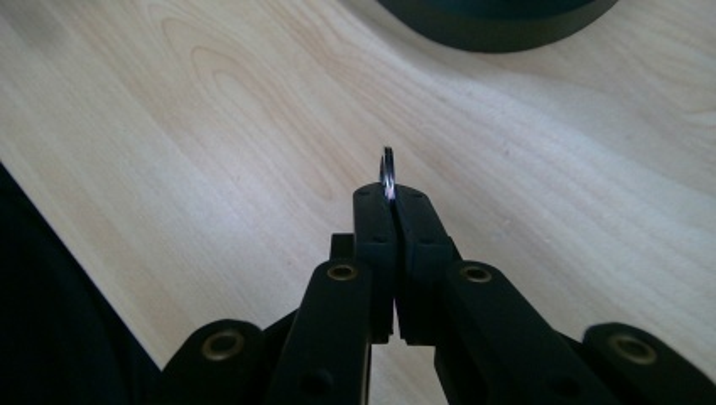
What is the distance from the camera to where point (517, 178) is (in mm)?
181

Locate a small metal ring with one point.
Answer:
(387, 172)

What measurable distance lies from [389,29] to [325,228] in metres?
0.113

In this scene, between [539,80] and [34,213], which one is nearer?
[539,80]

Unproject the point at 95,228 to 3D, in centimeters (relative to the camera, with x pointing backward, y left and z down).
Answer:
(-21.5, 15.5, 1.6)

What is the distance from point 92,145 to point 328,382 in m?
0.241

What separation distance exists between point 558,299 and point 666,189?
2.81 inches

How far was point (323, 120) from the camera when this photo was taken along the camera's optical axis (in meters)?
0.200

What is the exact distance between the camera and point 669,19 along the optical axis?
17.7cm

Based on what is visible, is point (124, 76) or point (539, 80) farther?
point (124, 76)

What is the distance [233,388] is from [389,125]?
0.162 metres

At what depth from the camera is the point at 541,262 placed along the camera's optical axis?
0.575ft

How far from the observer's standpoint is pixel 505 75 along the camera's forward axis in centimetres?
18.7

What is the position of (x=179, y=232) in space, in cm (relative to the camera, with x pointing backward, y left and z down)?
(-20.6, 10.0, 1.7)

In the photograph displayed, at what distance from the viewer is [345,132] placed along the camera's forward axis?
0.647ft

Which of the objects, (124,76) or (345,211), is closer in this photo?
(345,211)

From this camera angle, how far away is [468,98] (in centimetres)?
18.9

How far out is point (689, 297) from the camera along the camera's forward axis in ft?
0.537
